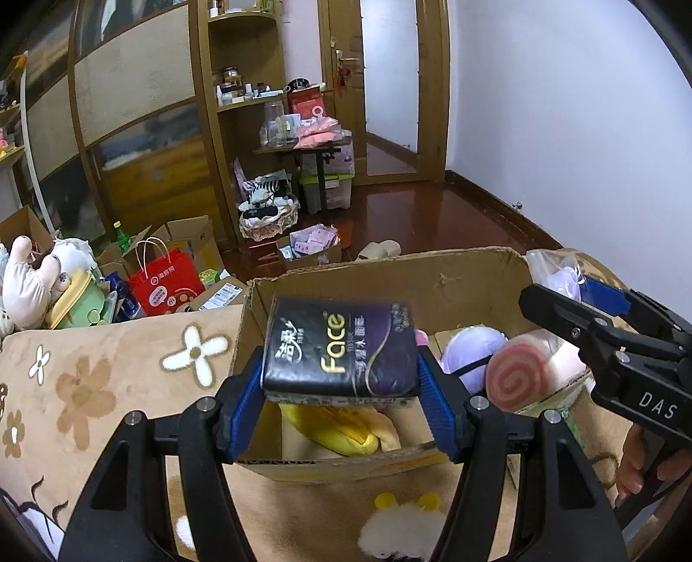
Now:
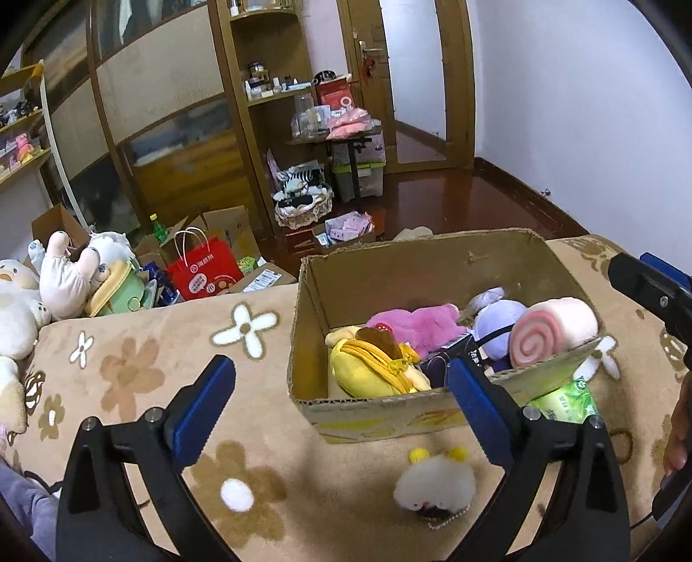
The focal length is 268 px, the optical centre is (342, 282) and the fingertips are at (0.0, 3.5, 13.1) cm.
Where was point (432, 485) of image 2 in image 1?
[400, 535]
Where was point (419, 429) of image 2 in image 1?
[384, 472]
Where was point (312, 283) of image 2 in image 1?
[260, 308]
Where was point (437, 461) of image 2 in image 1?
[406, 509]
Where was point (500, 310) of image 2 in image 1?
[472, 338]
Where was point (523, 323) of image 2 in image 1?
[503, 357]
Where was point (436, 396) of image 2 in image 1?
[398, 453]
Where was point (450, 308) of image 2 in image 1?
[418, 334]
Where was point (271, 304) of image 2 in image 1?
[223, 326]
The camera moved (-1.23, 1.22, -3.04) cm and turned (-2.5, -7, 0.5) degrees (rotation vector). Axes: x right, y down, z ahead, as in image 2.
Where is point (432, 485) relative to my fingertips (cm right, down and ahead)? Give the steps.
Match in image 1: (400, 535)
Lens distortion: too large to triangulate
Depth ≈ 14.0 cm
Right of the camera ≈ 6.3 cm
Down from the camera ≈ 14.3 cm
Offset = (right, down, depth) - fingertips = (6.3, 14.3, 14.0) - (0.0, 3.5, 13.1) = (6.3, 10.8, 0.9) cm
Would the fingertips close on that exact spot? no
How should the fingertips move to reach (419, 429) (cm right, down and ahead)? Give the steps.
Match in image 1: (384, 472)
Lens distortion: too large to triangulate
Depth ≈ 19.1 cm
Right of the camera ≈ 6.4 cm
Down from the camera ≈ 12.2 cm
Offset = (right, down, depth) - fingertips = (6.4, 12.2, 19.1) - (0.0, 3.5, 13.1) = (6.4, 8.7, 6.0) cm
Would the fingertips close on that exact spot? no
